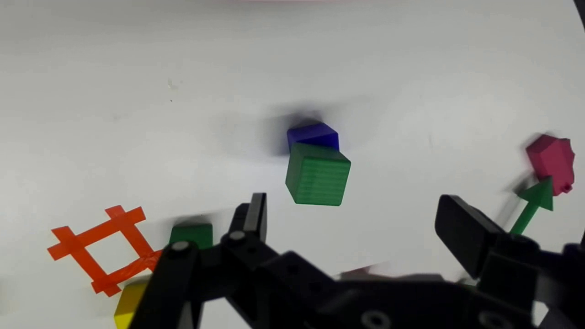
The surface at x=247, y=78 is 0.0 cm above the table.
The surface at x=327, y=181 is 9.9 cm above the table.
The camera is 37.5 cm above the table.
